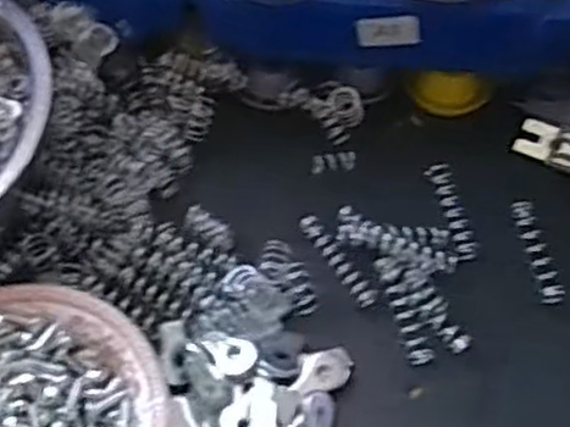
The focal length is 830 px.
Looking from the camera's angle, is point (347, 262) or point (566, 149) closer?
point (347, 262)

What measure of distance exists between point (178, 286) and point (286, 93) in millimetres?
127

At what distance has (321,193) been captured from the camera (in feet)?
1.436

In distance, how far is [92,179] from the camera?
0.409m

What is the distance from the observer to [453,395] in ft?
1.232

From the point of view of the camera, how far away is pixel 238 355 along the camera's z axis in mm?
371

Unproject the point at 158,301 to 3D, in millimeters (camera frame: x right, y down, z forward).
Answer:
(-60, 42, 387)

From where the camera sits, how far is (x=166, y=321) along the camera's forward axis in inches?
15.00

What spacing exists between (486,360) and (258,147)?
16.3 centimetres

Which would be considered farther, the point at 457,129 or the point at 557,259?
the point at 457,129

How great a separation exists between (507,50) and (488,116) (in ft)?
0.132

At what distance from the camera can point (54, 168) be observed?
15.95 inches

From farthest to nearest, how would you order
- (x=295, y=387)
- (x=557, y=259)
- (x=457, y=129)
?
(x=457, y=129), (x=557, y=259), (x=295, y=387)

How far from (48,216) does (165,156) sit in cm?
6.7

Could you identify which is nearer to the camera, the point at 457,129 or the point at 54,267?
the point at 54,267

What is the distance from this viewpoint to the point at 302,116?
1.470 ft

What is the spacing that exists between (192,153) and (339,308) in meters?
0.121

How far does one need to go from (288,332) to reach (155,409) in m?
0.084

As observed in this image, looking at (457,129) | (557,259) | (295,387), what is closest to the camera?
(295,387)

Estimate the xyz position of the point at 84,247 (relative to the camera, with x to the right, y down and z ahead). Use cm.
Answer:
(-9.7, 1.6, 39.8)

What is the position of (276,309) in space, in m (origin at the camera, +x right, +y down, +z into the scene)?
(-0.004, 0.045, 0.389)

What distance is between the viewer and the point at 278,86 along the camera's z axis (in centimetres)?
45.2

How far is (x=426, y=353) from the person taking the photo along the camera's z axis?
38.0 cm
